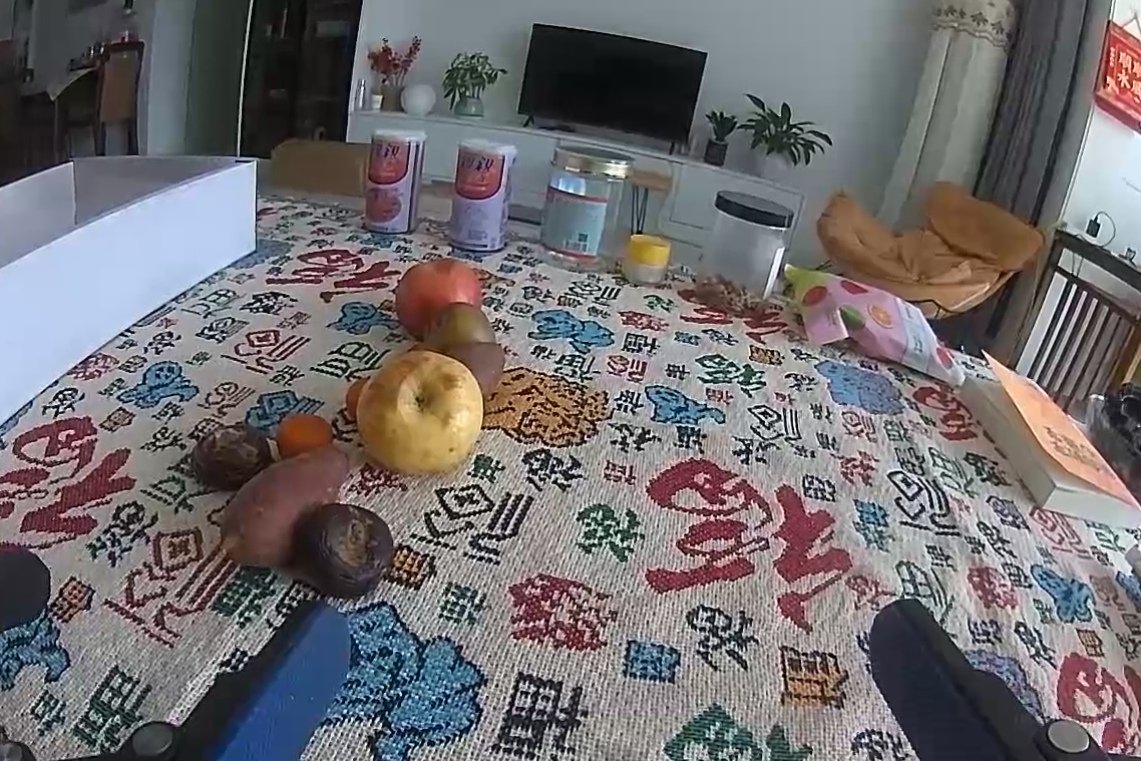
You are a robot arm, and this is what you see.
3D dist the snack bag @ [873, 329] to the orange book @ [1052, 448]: 0.220 m
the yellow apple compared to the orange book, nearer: The yellow apple
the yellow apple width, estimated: 0.064 m
